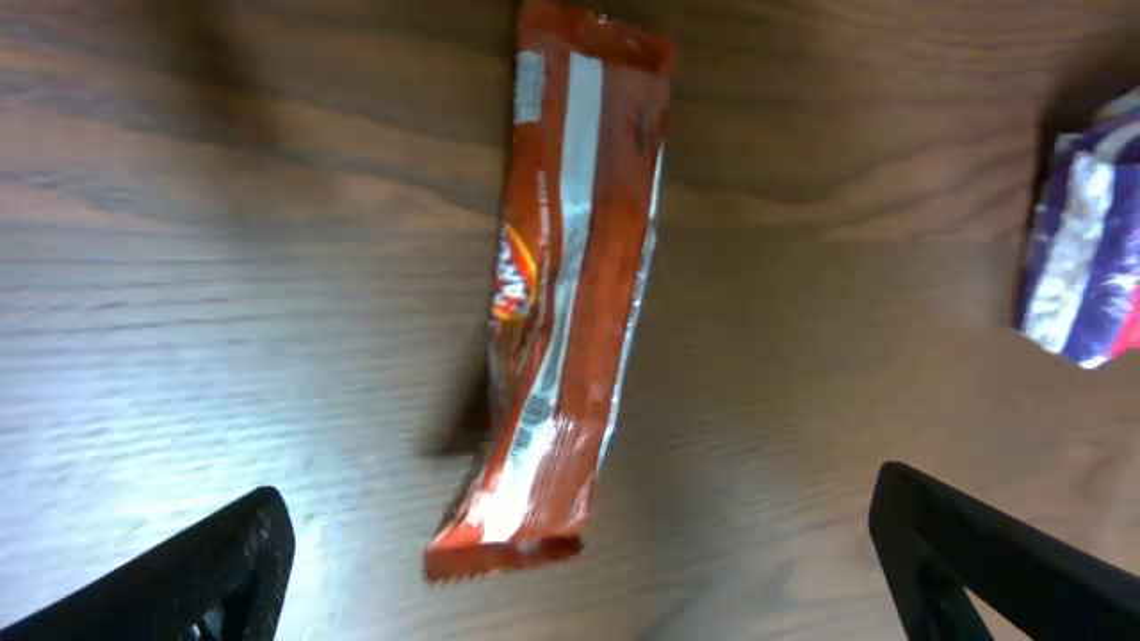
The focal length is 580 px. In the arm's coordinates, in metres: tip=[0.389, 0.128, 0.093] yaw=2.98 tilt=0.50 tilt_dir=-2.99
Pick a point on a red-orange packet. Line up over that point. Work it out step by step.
Red-orange packet: pixel (592, 64)
Spot straight below the gripper: (415, 348)
Gap right in the picture ≈ 0.049 m
Gap up in the picture ≈ 0.083 m
Picture right, in the arm's axes = (cos(yaw), sin(yaw)) = (cos(2.98), sin(2.98)) = (-0.987, 0.161)
Picture up, in the arm's axes = (-sin(yaw), cos(yaw)) = (-0.161, -0.987)
Move = gap right × picture right + gap up × picture up = 0.049 × (-0.987, 0.161) + 0.083 × (-0.161, -0.987) = (-0.062, -0.074) m
Goal = tip + move = (0.389, 0.128) + (-0.062, -0.074) = (0.327, 0.054) m
Length of the move = √((-0.062)² + (-0.074)²) = 0.097 m
Lined up already (within 0.02 m)? 0.097 ≥ 0.02, so no
